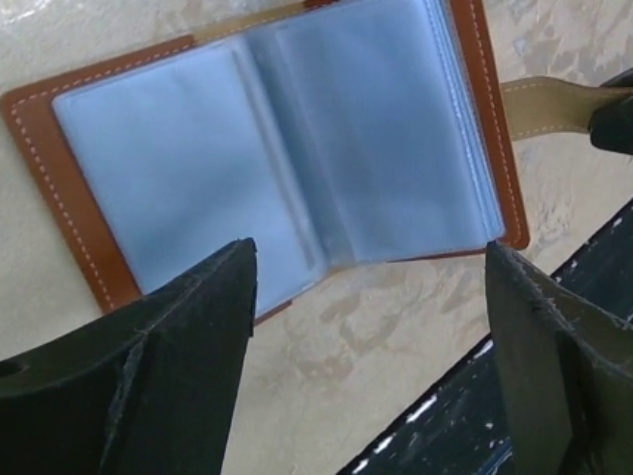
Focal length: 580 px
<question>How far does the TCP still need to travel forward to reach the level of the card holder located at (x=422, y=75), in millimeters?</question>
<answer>60</answer>
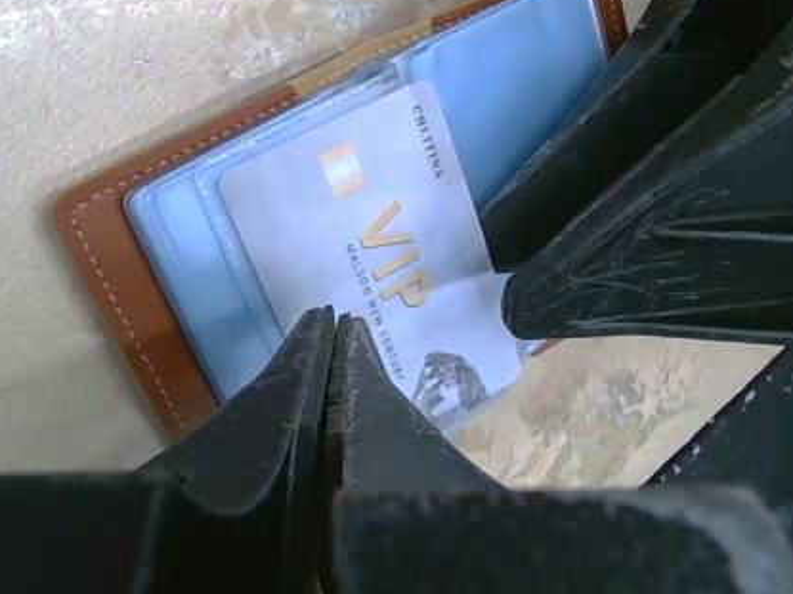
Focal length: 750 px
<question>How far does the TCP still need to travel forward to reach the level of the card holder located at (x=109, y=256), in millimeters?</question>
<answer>8</answer>
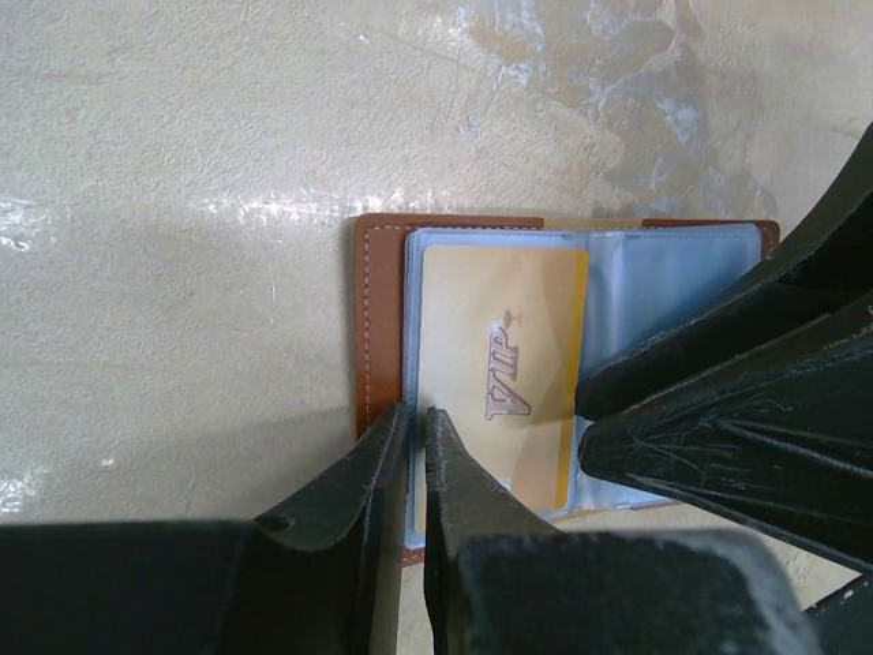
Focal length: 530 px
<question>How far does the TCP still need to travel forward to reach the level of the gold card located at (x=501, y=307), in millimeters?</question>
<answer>28</answer>
